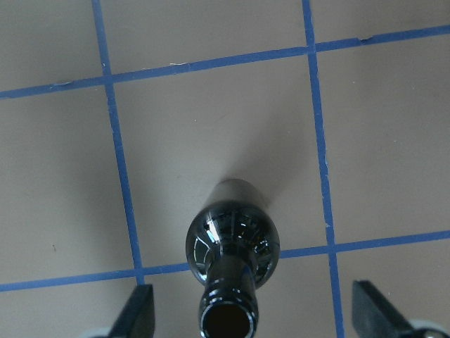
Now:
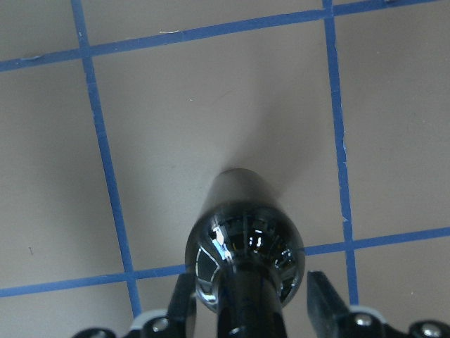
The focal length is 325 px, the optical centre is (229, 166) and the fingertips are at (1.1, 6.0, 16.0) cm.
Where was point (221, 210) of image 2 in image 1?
[214, 207]
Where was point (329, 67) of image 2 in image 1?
[312, 94]
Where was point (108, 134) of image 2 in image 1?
[124, 148]
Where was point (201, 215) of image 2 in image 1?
[198, 213]
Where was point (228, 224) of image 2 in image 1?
[219, 218]
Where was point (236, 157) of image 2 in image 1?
[233, 169]
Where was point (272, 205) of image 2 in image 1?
[257, 206]
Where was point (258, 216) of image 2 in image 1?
[244, 213]
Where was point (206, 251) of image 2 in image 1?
[201, 239]
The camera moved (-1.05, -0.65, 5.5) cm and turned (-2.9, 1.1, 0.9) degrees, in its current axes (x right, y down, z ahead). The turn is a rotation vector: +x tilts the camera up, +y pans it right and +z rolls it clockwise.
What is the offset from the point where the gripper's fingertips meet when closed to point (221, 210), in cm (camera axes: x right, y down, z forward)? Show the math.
Same point in image 1: (214, 207)
Lens distortion: small
Without the rotation = (214, 207) rotated by (2.9, -1.1, -0.9) degrees = (208, 191)
Shift in y = 191 - 210 = -19 px
Pixels from centre = 191 - 166 = 25 px
Depth = (focal length * move down - pixels from centre * move ahead) / shift = (325 * (-0.65) - 25 * 5.5) / (-19) = (-211.25 - 137.5) / (-19) = -348.75 / (-19) = 18.4 cm
Right of the camera = (x - centre x) * depth / focal length = (221 - 229) * 18.4 / 325 = -0.5 cm
Down from the camera = (y - centre y) * depth / focal length = (210 - 166) * 18.4 / 325 = 2.5 cm
Offset = (right, down, depth) - fingertips = (-0.5, 2.5, 18.4) - (1.1, 6.0, 16.0) = (-1.6, -3.5, 2.4) cm
Between the fingers? no
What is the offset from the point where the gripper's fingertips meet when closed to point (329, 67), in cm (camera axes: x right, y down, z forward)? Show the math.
Same point in image 1: (312, 94)
Lens distortion: small
Without the rotation = (312, 94) rotated by (2.9, -1.1, -0.9) degrees = (305, 76)
Shift in x = 305 - 329 = -24 px
Pixels from centre = 305 - 229 = 76 px
Depth = (focal length * move right - pixels from centre * move ahead) / shift = (325 * (-1.05) - 76 * 5.5) / (-24) = (-341.25 - 418) / (-24) = -759.25 / (-24) = 31.6 cm
Right of the camera = (x - centre x) * depth / focal length = (329 - 229) * 31.6 / 325 = 9.7 cm
Down from the camera = (y - centre y) * depth / focal length = (67 - 166) * 31.6 / 325 = -9.6 cm
Offset = (right, down, depth) - fingertips = (9.7, -9.6, 31.6) - (1.1, 6.0, 16.0) = (8.6, -15.6, 15.6) cm
Between the fingers? no
